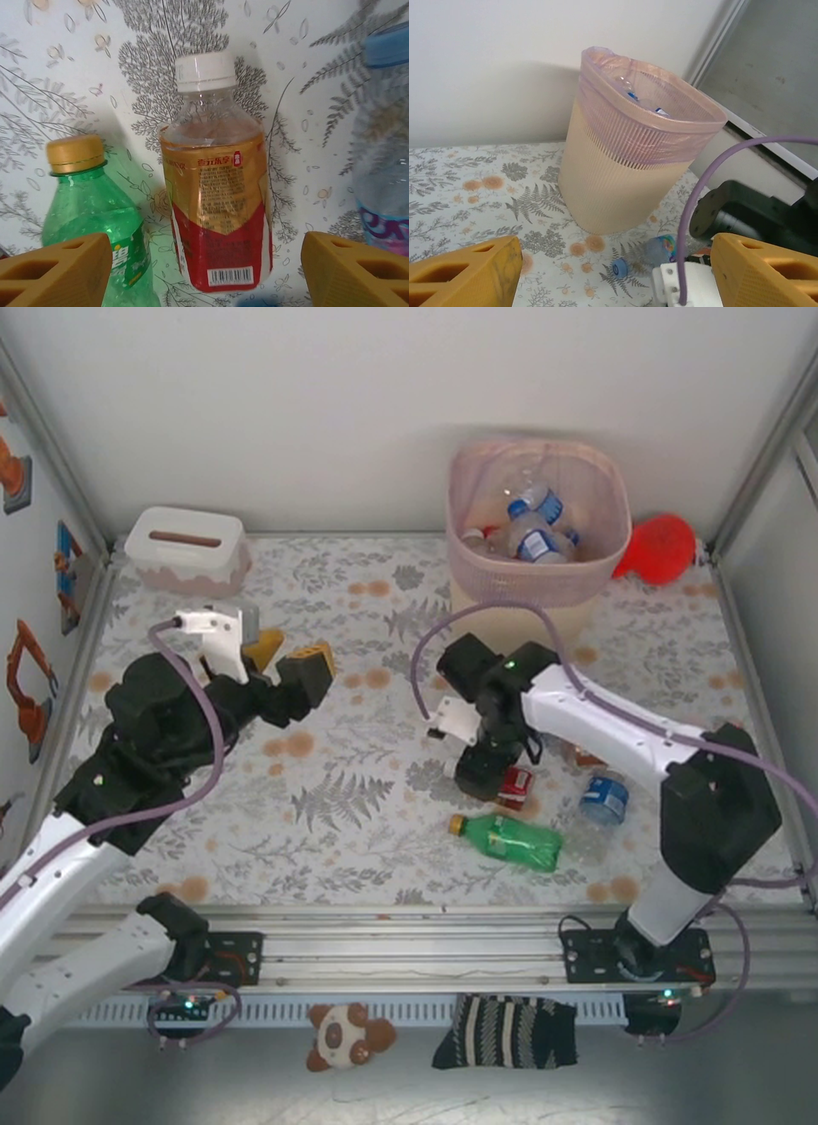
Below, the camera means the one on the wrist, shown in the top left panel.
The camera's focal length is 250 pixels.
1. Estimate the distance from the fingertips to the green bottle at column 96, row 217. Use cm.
approximately 8.1 centimeters
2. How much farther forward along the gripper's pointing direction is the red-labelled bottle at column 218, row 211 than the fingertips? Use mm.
approximately 29 millimeters
